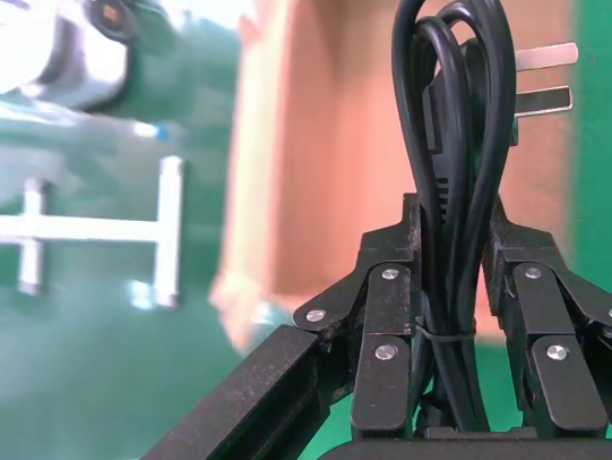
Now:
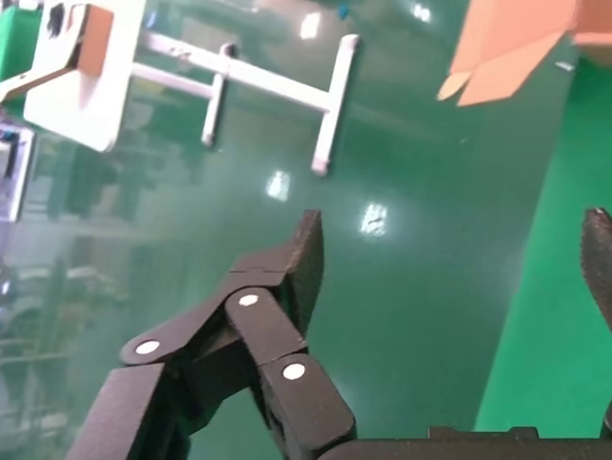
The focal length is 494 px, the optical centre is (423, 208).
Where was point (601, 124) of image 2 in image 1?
hidden
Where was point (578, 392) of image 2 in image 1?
out of view
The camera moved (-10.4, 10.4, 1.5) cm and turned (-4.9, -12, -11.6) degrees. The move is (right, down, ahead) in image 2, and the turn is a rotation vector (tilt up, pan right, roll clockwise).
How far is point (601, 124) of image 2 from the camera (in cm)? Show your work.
In image 1: hidden, so can't triangulate
Depth by eye: about 33.9 cm
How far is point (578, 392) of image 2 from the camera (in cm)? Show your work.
In image 1: out of view, so can't triangulate
Depth by eye: about 33.4 cm
